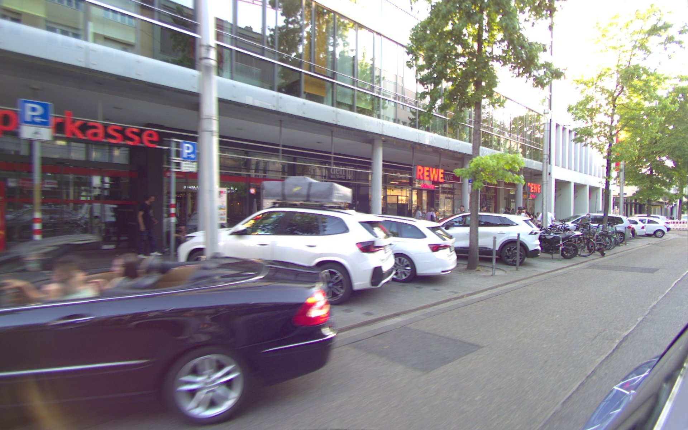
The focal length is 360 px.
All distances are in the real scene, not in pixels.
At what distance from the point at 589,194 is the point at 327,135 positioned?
86.7 feet

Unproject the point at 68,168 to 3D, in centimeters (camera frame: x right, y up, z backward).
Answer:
(-806, 120, -1059)

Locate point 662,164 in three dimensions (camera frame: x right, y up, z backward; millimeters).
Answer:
(24863, 3430, -27346)

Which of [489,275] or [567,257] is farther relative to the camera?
[567,257]

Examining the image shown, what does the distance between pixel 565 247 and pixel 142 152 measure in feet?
47.4

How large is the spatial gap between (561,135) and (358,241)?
2446cm

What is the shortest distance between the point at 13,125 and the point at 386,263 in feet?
23.8

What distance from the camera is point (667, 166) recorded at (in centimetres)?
2707

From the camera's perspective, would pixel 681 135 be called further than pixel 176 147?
Yes

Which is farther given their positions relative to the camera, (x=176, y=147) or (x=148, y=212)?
(x=148, y=212)

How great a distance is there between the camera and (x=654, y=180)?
92.2ft

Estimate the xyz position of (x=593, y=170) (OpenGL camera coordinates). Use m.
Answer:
(21.34, 3.28, -29.85)

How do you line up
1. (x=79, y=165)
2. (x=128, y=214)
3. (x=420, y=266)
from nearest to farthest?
1. (x=420, y=266)
2. (x=79, y=165)
3. (x=128, y=214)

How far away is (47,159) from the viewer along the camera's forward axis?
10.2 metres

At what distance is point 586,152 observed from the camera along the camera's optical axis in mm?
28047

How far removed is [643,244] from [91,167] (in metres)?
25.8

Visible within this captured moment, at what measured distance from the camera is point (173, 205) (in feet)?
24.7

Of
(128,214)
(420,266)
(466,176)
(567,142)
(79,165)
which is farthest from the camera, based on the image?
(567,142)

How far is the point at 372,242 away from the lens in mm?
6175

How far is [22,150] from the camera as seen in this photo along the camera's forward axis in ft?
33.4

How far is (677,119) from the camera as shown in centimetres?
2693

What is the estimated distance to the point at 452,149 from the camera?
15.7 m

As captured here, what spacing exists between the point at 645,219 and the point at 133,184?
104 ft
